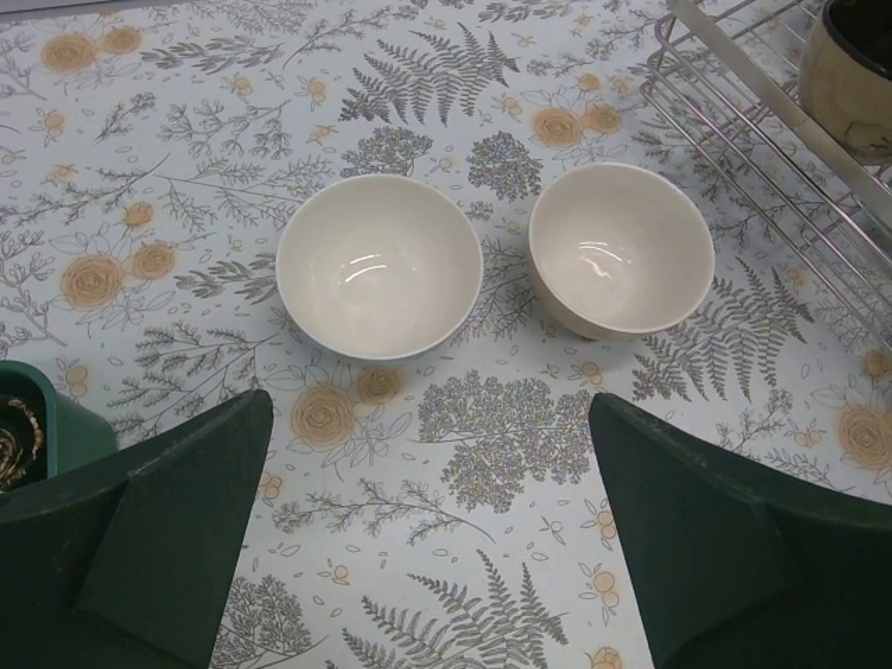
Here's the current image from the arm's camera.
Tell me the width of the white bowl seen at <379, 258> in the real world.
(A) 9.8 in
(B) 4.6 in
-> B
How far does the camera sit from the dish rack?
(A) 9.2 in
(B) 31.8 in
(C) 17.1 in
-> C
